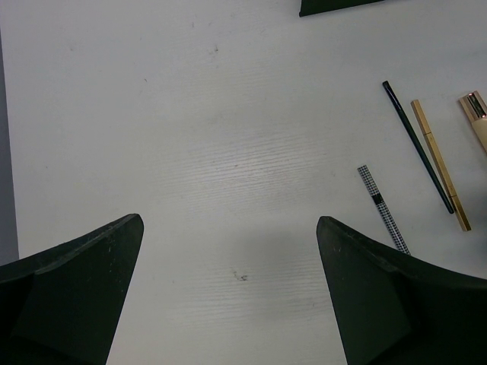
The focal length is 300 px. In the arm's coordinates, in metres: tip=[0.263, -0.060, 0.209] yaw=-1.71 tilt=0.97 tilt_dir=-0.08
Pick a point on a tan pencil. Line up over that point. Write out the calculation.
Tan pencil: pixel (434, 148)
Spot straight below the gripper: (251, 217)
Offset right in the picture ~ 0.201 m
Offset up in the picture ~ 0.076 m
Picture right, in the arm's axes = (cos(yaw), sin(yaw)) = (cos(-1.71), sin(-1.71)) = (-0.139, -0.990)
Picture up, in the arm's axes = (-sin(yaw), cos(yaw)) = (0.990, -0.139)
Move = offset right * picture right + offset up * picture up = 0.201 * (-0.139, -0.990) + 0.076 * (0.990, -0.139) = (0.047, -0.210) m
Goal = tip + move = (0.263, -0.060) + (0.047, -0.210) = (0.310, -0.270) m
Length of the move = sqrt(0.047**2 + (-0.210)**2) = 0.215 m
Already lined up (within 0.02 m)? 0.215 >= 0.02, so no
